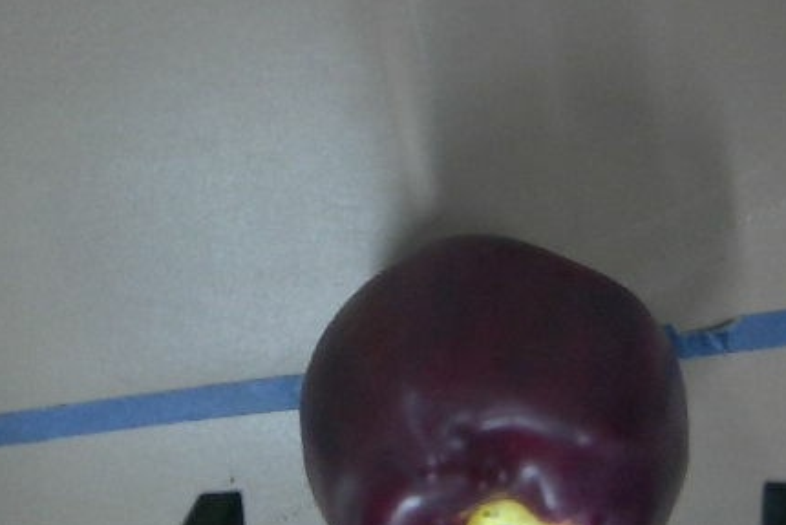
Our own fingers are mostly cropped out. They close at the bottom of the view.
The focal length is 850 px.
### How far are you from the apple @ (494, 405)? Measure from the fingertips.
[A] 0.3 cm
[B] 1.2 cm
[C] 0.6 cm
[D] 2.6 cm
D

